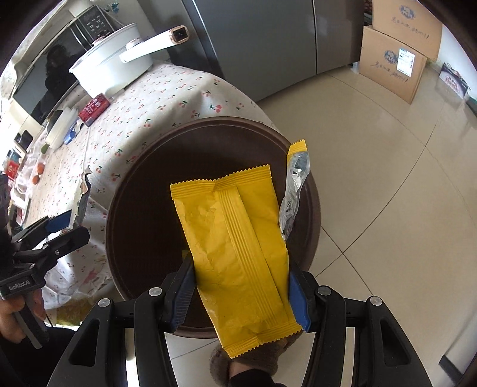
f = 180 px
(1) Toward the brown bin at <149, 208>: does the yellow wrapper go closer to the camera or farther from the camera? Format: JSON
Solution: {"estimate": "farther"}
(2) Getting the yellow wrapper to the brown bin at <149, 208> means moving it which way on screen, right or left? Format: JSON
Solution: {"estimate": "left"}
(3) Can you confirm whether the yellow wrapper is wider than 10 cm? Format: JSON
Solution: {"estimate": false}
